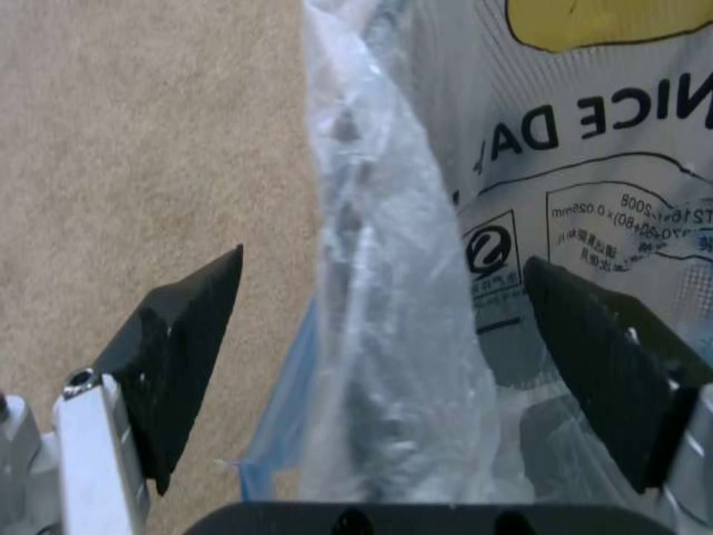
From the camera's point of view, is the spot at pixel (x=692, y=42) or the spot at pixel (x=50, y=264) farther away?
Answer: the spot at pixel (x=50, y=264)
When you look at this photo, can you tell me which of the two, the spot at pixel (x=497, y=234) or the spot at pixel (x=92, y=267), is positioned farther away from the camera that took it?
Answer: the spot at pixel (x=92, y=267)
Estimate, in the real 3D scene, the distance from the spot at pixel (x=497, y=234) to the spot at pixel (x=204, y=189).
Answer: 32.4 centimeters
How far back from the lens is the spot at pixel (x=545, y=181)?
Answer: 19.0 centimeters
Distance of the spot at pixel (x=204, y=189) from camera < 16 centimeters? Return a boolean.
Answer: false
